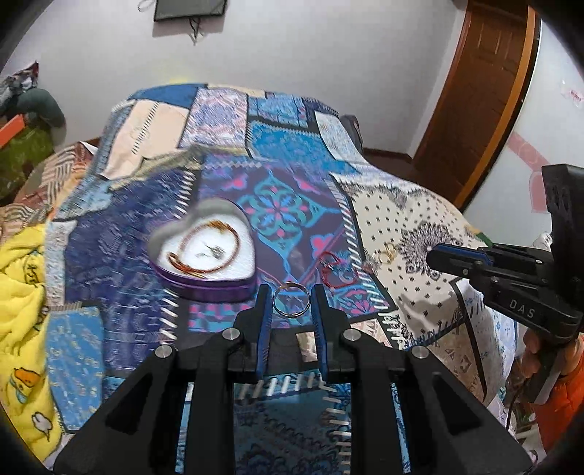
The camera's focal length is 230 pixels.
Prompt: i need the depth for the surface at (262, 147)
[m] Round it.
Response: Approximately 0.51 m.

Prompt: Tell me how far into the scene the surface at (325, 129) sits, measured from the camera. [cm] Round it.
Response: It's 66 cm away.

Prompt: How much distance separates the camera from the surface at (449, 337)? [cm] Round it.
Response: Around 19 cm.

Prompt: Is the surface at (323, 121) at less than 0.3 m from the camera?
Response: No

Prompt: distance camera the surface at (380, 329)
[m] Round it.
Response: It's 0.19 m away.

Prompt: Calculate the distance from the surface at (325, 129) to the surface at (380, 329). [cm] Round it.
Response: 64 cm

